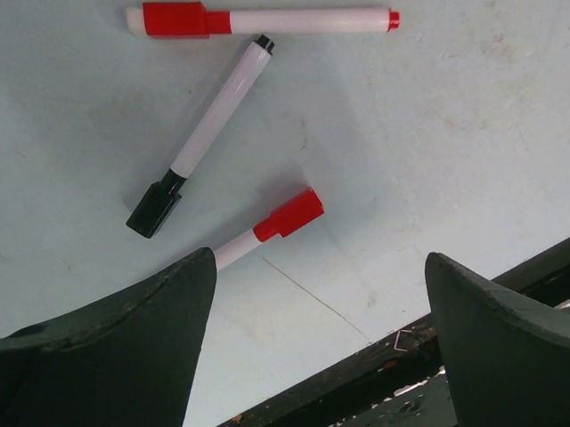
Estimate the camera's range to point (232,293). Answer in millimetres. 201 mm.
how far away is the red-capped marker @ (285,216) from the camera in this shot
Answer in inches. 7.0 in.
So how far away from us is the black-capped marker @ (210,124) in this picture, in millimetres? 173 mm.
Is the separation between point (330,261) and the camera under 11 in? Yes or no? Yes.
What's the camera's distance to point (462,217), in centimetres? 18.6 cm.
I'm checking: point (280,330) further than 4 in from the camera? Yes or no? Yes.
